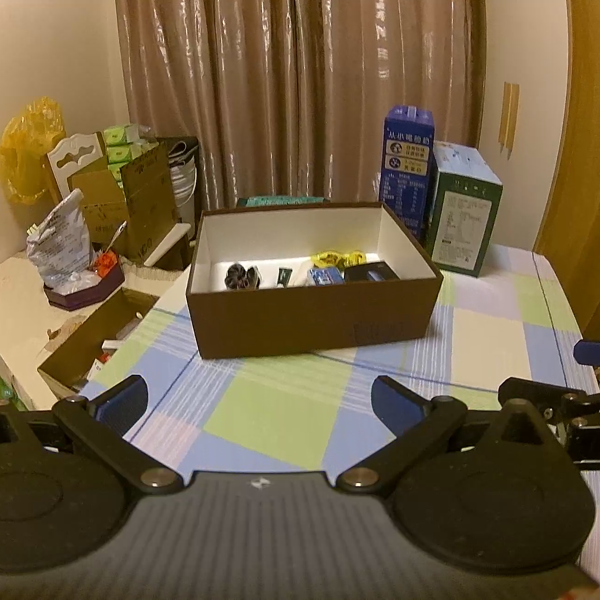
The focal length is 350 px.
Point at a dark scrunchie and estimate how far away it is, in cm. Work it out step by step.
Location: (241, 276)
Opposite edges: (225, 276), (259, 276)
Span in the image = 259 - 225 = 34 px
Real span ≈ 5.6 cm
Depth = focal length × real span / span in the image = 350 × 5.6 / 34 = 57.6 cm
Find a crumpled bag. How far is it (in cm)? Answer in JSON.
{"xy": [58, 245], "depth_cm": 103.7}
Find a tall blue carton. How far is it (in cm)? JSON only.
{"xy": [407, 173], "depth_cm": 53.5}
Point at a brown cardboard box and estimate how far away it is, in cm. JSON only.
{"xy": [309, 319], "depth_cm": 43.2}
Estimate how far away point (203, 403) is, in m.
0.413
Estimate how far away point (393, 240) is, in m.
0.564
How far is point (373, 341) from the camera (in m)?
0.468
